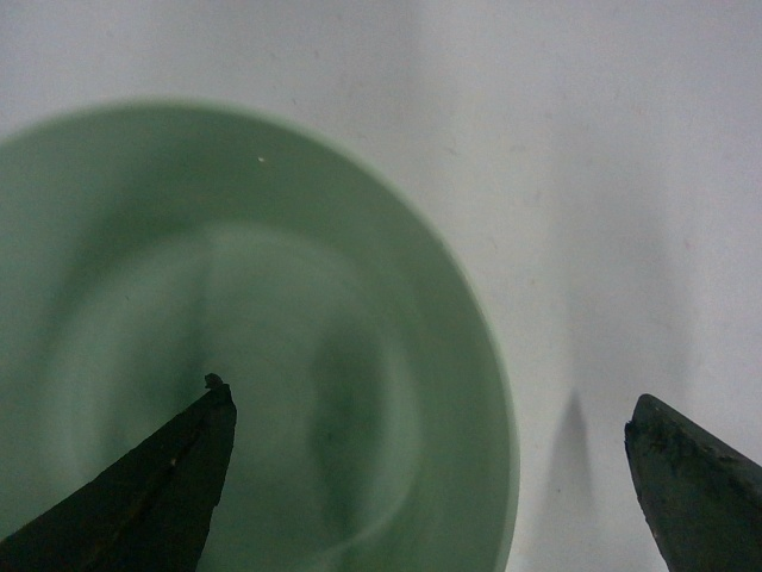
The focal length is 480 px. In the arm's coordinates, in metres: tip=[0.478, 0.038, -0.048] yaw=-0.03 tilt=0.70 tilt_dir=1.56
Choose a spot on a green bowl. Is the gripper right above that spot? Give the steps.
Green bowl: pixel (186, 241)
Spot straight below the gripper: (430, 402)
Offset right in the image: about -0.060 m
Offset up in the image: about 0.037 m
Image right, in the arm's axes = (cos(yaw), sin(yaw)) = (cos(-0.03), sin(-0.03)) = (1.000, -0.030)
Image up, in the arm's axes = (-sin(yaw), cos(yaw)) = (0.030, 1.000)
Move = offset right * image right + offset up * image up = -0.060 * (1.000, -0.030) + 0.037 * (0.030, 1.000) = (-0.059, 0.039) m
Target = tip + move = (0.478, 0.038) + (-0.059, 0.039) = (0.419, 0.077) m
Distance to move = sqrt((-0.059)^2 + 0.039^2) = 0.071 m
Lined up (within 0.02 m)? 0.071 >= 0.02, so no
